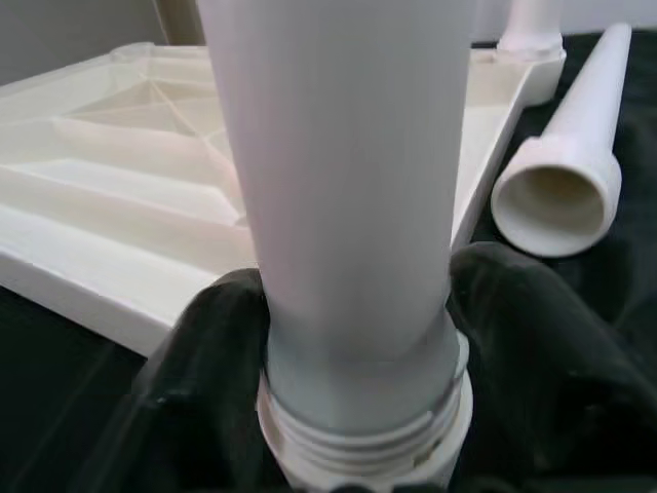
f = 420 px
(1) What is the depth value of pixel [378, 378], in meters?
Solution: 0.074 m.
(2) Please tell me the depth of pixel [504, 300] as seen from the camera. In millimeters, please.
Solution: 72 mm.
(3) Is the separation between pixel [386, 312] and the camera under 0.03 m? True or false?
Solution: False.
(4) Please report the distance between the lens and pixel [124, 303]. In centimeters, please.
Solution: 14.0 cm.
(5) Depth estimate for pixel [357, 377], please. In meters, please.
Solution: 0.074 m.
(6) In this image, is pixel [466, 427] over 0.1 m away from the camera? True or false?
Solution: False.
